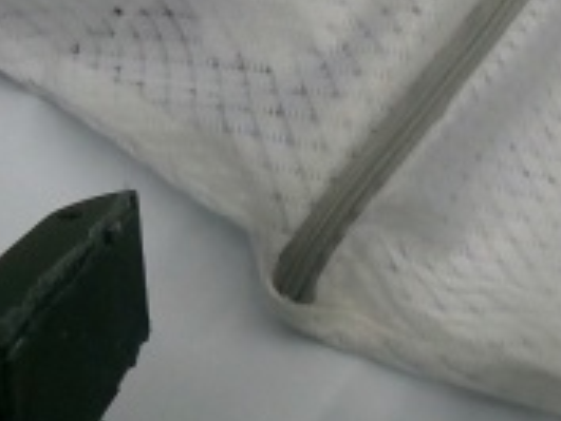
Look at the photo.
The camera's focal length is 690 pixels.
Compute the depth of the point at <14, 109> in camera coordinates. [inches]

8.0

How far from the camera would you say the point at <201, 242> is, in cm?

17.6

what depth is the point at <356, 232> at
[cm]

17.0

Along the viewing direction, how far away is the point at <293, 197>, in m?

0.165

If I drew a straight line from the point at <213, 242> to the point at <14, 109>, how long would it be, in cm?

7.4

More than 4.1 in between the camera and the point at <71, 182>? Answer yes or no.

Yes

